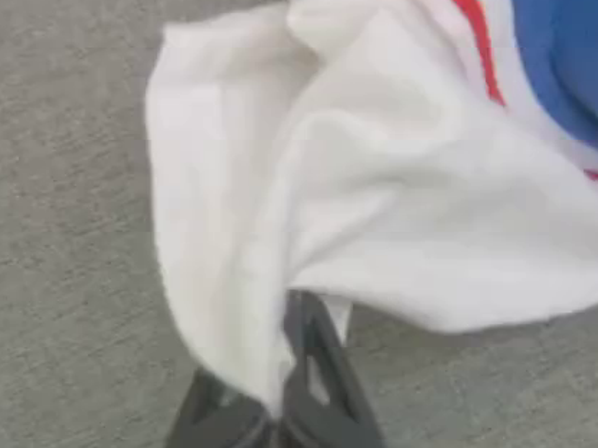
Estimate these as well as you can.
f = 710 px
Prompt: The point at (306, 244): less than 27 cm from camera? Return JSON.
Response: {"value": true}

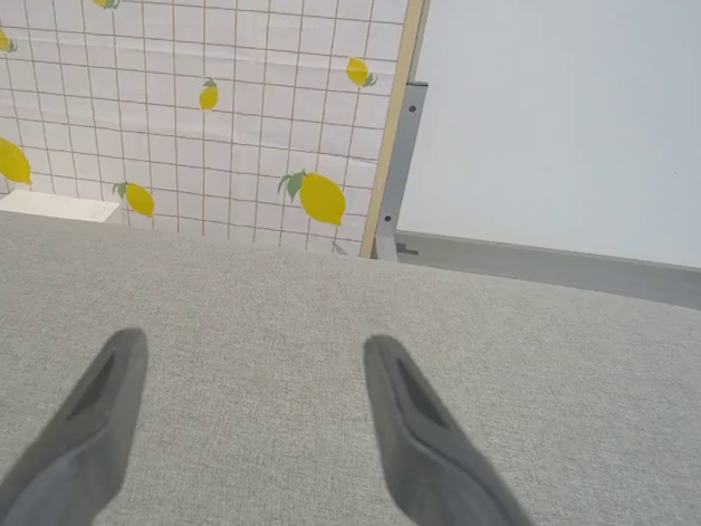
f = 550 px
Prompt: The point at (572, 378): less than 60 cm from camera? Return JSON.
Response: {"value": true}

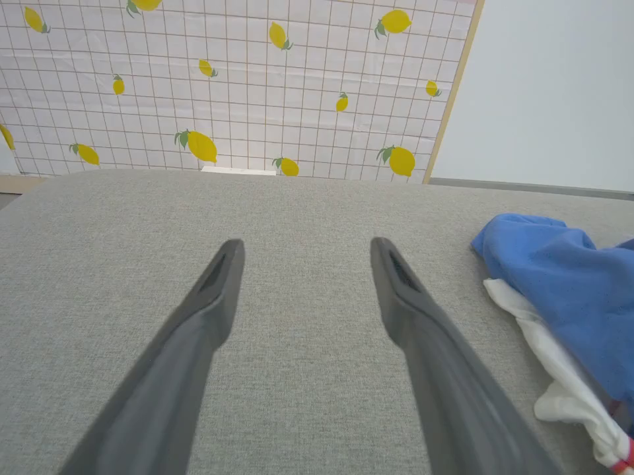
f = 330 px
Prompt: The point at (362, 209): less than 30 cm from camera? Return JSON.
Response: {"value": false}

